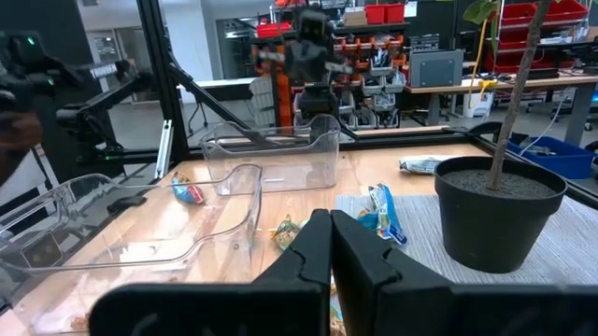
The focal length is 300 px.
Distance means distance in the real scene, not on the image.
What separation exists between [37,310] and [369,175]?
52.6cm

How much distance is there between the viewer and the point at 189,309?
35 millimetres

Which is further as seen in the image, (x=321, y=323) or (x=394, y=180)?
(x=394, y=180)

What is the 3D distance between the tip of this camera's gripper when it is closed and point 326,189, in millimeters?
460

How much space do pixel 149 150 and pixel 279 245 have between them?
47.9 centimetres

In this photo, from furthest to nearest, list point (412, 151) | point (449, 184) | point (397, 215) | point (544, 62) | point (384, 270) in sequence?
point (544, 62) > point (412, 151) > point (397, 215) > point (449, 184) > point (384, 270)

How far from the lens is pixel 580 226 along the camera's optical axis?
0.410 m

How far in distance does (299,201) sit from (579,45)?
3.077 metres

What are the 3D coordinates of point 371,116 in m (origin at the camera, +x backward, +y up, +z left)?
(-2.499, 0.440, -0.587)

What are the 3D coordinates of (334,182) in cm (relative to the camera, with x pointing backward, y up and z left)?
(-57.6, -2.5, -6.4)

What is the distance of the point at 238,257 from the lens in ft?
1.252

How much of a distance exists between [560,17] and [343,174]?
2.873 m

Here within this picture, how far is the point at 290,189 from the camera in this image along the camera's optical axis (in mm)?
571

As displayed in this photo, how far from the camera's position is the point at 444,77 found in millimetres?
2054

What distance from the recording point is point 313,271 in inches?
2.43

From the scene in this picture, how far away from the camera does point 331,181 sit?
577mm

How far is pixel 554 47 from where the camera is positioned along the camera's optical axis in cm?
240.0

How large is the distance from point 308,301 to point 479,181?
1.276 ft

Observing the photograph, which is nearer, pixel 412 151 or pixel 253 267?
pixel 253 267

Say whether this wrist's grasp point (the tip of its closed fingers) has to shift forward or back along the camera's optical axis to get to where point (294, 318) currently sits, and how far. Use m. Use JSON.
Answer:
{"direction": "back", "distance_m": 0.074}

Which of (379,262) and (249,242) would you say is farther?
(249,242)

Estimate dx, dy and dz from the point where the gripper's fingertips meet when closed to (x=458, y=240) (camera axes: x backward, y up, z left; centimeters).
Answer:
(-23.9, -6.4, -17.3)

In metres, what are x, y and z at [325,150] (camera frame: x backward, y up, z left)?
(-0.567, 0.035, -0.047)

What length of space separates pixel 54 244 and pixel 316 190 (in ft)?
1.311

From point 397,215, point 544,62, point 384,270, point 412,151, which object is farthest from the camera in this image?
point 544,62

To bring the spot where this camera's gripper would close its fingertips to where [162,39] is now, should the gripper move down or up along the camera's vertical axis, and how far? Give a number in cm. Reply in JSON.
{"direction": "up", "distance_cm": 32.0}

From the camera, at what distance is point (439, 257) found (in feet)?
1.193
